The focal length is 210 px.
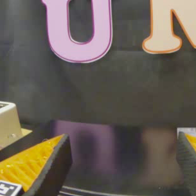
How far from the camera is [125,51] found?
604 mm

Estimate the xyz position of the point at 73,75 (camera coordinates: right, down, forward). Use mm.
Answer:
(-82, -84, 699)

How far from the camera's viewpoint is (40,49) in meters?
0.724

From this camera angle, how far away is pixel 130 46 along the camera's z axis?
1.949ft

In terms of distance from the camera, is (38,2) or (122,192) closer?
(122,192)

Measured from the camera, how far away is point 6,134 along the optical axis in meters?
0.568

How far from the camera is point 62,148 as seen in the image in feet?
0.472

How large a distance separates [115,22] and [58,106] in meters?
0.394

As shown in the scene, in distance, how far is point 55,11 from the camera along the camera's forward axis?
2.147ft

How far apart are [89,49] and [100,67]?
0.246ft

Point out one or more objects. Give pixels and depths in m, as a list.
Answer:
- toaster oven (122,174): 0.235 m

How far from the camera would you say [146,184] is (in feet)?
0.689

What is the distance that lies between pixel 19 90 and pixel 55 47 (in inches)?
10.72

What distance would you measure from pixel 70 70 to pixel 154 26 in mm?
321

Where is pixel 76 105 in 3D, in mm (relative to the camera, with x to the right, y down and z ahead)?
(-76, 30, 735)

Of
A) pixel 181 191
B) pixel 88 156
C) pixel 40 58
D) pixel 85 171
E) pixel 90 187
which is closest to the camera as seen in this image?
pixel 181 191

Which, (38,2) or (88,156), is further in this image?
(38,2)

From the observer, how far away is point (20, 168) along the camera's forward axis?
108 millimetres
